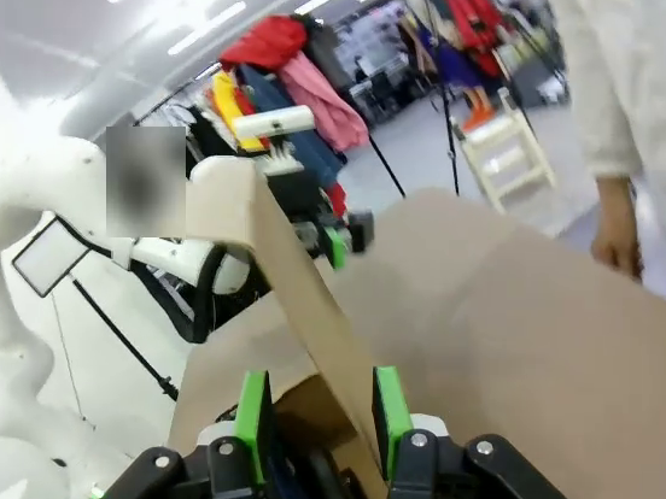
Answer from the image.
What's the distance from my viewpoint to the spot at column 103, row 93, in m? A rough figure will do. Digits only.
4.2
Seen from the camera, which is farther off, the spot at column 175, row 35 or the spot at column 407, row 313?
spot at column 175, row 35
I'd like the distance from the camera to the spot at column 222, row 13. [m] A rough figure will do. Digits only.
4.5
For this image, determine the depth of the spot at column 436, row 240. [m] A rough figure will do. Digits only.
0.6
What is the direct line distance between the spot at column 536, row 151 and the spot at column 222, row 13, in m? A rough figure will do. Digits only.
4.0
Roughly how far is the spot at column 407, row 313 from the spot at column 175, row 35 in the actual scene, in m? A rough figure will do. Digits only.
4.7
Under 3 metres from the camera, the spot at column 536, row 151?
Yes
